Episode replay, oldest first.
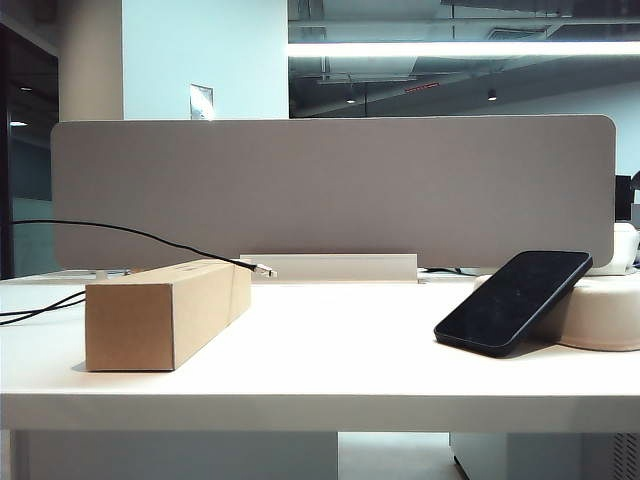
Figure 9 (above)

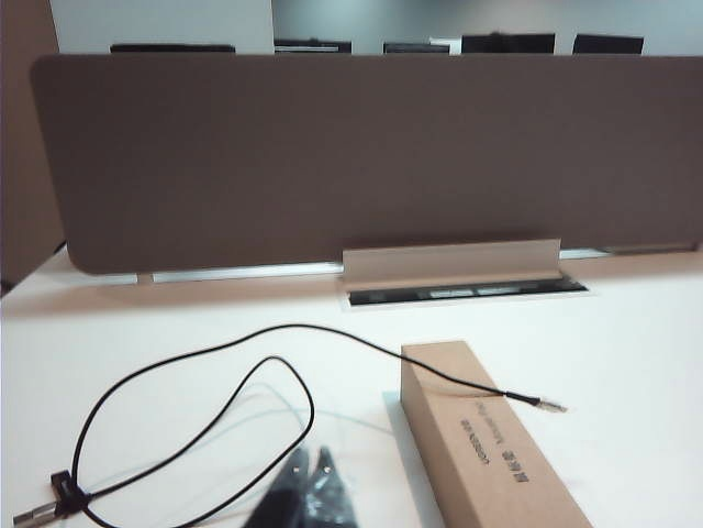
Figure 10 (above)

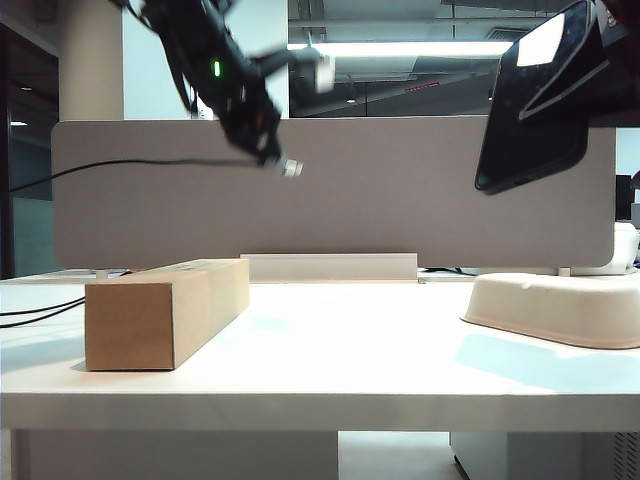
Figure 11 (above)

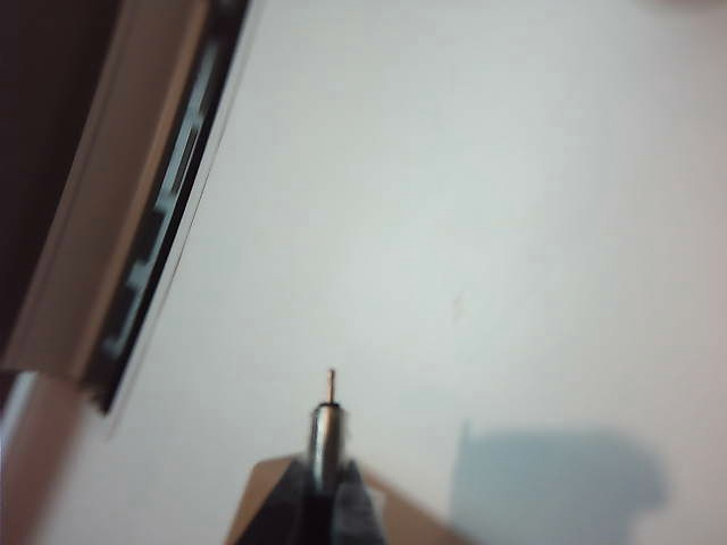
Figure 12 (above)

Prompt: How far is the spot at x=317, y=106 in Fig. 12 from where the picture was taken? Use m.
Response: 0.373 m.

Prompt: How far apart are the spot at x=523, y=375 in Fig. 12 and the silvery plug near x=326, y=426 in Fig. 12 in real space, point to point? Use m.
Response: 0.189 m.

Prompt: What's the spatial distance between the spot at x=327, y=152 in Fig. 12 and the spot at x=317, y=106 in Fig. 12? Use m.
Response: 0.039 m.

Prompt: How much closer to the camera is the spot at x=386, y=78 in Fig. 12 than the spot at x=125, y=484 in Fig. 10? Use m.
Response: 0.072 m.

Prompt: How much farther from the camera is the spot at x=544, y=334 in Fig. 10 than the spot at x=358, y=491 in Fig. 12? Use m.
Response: 0.558 m.

